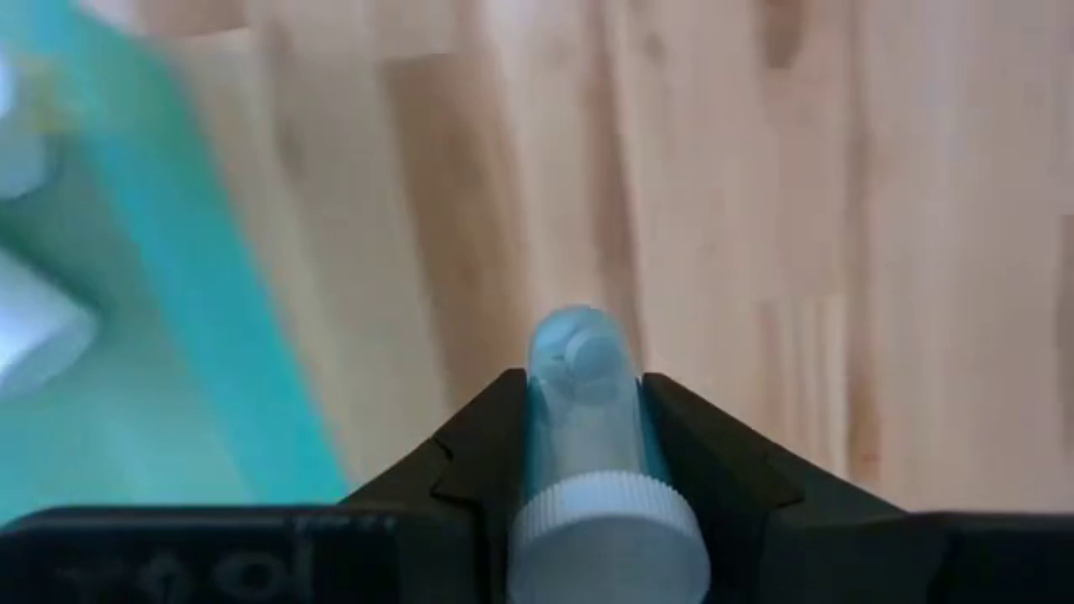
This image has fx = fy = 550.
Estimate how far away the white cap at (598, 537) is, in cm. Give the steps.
True size ≈ 2.4 cm
Edges: (512, 537), (700, 537)
Apparent size = 700 − 512 = 188 px
Distance = focal length × true size / apparent size = 550 × 2.4 / 188 = 7.0 cm
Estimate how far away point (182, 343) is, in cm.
22.4
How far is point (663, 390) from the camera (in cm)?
9.8
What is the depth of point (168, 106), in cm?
20.1
